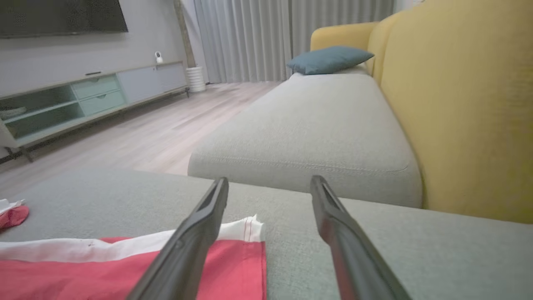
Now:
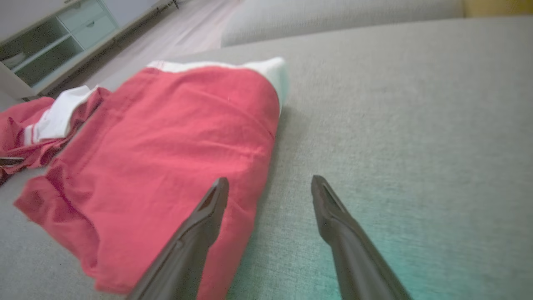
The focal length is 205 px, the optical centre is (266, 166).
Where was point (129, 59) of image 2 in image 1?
[125, 132]
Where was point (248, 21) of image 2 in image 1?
[217, 147]
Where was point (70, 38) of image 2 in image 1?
[75, 104]
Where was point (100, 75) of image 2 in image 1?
[91, 140]
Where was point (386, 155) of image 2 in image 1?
out of view
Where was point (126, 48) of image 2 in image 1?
[128, 121]
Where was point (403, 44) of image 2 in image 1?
[330, 268]
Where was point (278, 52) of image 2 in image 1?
hidden
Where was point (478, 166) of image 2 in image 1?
out of view
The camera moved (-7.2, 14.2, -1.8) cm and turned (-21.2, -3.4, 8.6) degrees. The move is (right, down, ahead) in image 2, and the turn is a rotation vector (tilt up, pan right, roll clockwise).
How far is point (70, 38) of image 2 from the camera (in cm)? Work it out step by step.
Match in image 1: (75, 104)
Lens distortion: too large to triangulate
Depth by eye ≈ 160.2 cm
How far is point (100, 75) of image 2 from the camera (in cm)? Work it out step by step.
Match in image 1: (91, 140)
Lens distortion: too large to triangulate
Depth by eye ≈ 171.2 cm
